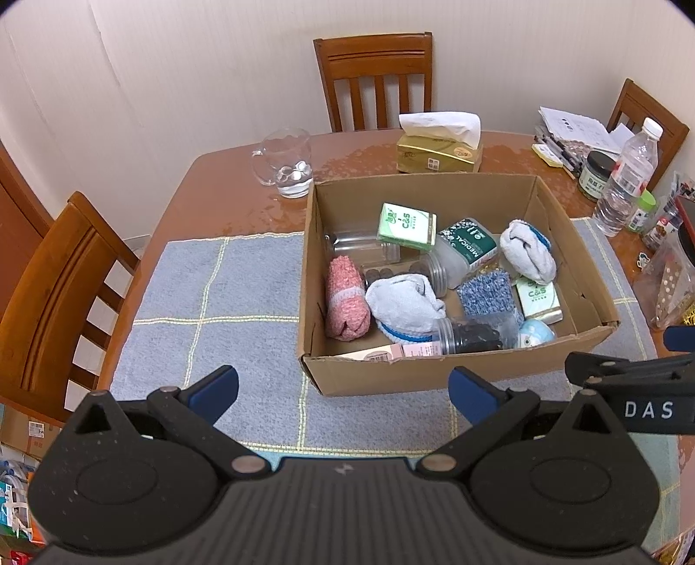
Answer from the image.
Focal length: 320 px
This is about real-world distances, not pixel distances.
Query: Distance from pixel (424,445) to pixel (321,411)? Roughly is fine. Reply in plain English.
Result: 0.11 metres or so.
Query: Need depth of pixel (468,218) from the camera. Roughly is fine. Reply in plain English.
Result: Looks like 0.39 metres.
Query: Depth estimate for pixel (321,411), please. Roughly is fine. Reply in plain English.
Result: Looks like 0.31 metres.
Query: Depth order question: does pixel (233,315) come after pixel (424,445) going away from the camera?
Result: Yes
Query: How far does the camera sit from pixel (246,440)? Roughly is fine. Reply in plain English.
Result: About 0.30 metres from the camera.
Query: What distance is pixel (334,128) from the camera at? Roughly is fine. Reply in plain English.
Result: Around 1.01 metres.
